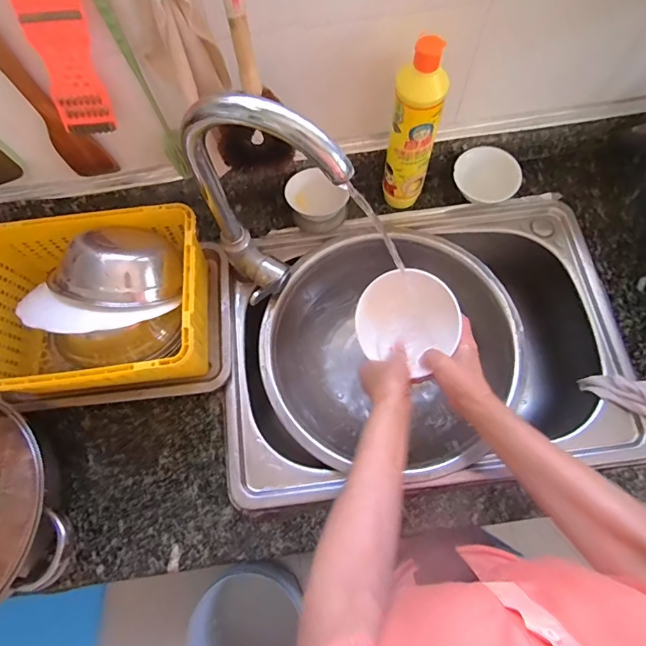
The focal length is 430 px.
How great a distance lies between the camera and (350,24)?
510 millimetres

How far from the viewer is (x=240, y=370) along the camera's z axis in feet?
1.95

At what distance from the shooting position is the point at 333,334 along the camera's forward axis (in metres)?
0.68

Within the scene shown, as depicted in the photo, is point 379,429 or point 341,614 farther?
point 379,429

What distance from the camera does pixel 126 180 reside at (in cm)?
62.7

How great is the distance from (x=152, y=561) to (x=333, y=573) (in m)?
0.29

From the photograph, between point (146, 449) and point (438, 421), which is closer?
point (146, 449)

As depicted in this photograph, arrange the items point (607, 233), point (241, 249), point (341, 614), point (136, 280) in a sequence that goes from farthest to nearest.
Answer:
1. point (607, 233)
2. point (241, 249)
3. point (136, 280)
4. point (341, 614)

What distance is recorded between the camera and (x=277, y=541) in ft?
1.69

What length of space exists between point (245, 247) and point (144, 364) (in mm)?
196

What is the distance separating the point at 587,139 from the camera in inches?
25.68

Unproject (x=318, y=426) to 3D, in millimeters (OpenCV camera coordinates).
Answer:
(-6, 147, 609)

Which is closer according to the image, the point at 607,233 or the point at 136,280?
the point at 136,280

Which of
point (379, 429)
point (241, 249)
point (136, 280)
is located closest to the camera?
point (379, 429)

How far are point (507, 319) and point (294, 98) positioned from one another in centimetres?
41.1

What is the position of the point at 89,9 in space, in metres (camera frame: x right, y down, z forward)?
(-0.216, -0.289, 0.396)

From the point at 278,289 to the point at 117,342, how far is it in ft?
0.70

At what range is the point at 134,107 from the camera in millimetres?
509

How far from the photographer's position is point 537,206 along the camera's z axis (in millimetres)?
646

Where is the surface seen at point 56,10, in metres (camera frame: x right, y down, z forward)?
(-0.241, -0.283, 0.390)

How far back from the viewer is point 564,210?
63.6 cm

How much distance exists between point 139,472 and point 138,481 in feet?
0.04

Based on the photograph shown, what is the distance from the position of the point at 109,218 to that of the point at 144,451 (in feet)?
1.01
